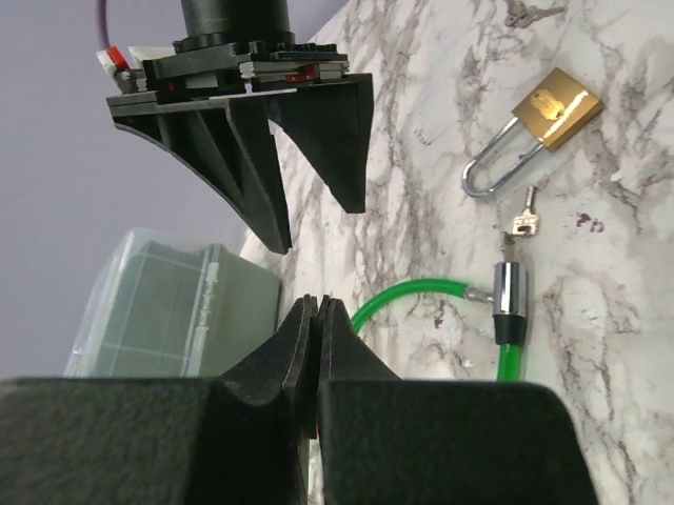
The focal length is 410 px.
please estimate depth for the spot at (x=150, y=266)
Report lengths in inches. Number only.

18.9

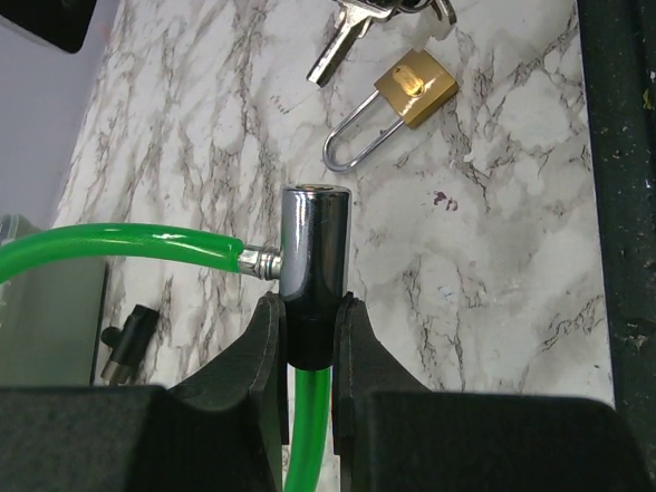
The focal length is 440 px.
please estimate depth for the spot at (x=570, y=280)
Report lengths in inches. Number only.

9.4

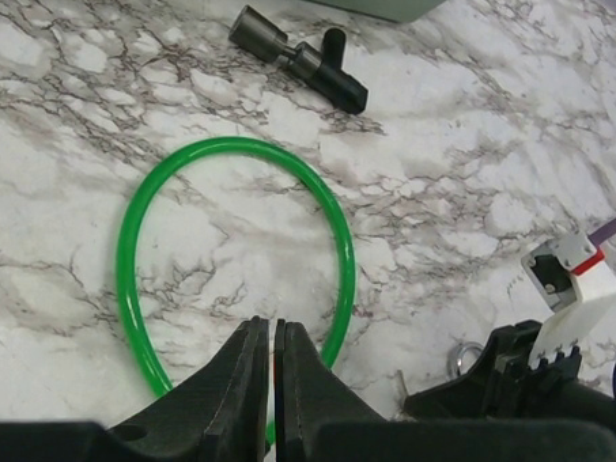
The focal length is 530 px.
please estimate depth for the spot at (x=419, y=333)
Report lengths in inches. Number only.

18.1

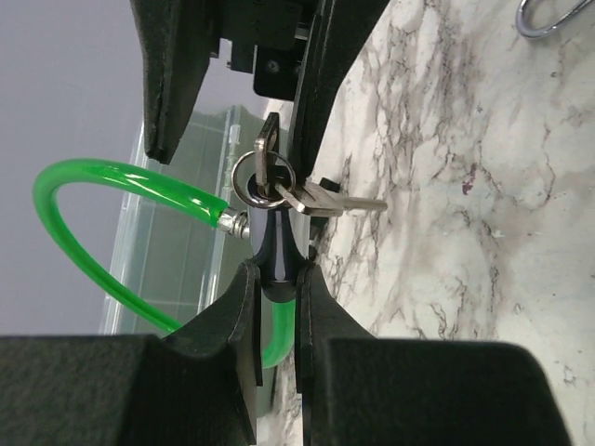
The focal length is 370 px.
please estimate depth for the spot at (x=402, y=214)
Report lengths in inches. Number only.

13.4

